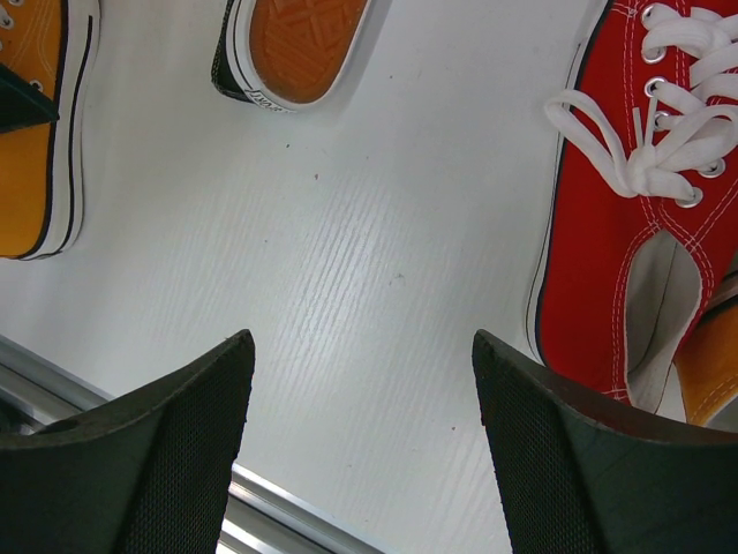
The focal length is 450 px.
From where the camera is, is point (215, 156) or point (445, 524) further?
point (215, 156)

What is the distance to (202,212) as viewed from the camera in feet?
1.02

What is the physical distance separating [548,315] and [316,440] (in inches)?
6.71

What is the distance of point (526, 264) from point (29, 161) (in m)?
0.33

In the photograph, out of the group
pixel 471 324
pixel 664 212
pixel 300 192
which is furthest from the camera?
pixel 300 192

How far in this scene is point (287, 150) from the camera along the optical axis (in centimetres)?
29.1

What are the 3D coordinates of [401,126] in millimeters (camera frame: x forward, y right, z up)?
(272, 21, 92)

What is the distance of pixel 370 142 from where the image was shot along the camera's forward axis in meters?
0.28

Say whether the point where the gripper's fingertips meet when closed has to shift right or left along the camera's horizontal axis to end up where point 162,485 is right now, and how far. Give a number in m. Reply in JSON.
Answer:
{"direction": "left", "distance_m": 0.036}

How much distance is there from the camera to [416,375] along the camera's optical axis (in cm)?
27.8

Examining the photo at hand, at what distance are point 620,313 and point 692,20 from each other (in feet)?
0.43

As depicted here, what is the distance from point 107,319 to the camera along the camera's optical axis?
13.20 inches

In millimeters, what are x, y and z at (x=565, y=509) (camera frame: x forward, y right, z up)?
(79, 35, -41)

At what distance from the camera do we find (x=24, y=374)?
0.36 metres

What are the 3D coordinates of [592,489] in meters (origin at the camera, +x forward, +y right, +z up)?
(0.070, 0.035, -0.033)

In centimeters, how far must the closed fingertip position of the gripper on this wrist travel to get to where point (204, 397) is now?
5.8

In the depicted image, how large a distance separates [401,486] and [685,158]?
0.770 feet

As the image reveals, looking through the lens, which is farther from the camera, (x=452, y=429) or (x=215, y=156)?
(x=215, y=156)

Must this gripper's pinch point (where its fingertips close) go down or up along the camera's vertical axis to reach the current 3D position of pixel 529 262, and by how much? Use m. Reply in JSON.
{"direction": "up", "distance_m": 0.030}

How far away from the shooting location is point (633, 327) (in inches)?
8.78

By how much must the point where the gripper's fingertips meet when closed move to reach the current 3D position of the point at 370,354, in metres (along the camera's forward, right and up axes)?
(0.136, 0.004, -0.028)

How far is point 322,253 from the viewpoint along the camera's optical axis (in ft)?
0.95

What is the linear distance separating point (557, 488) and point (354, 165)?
0.756ft

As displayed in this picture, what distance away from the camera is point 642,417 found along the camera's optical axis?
0.259ft

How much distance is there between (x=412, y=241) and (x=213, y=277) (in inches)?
5.49

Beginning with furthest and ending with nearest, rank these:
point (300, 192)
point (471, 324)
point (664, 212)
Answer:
point (300, 192), point (471, 324), point (664, 212)

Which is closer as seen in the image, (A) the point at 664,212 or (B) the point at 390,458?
(A) the point at 664,212
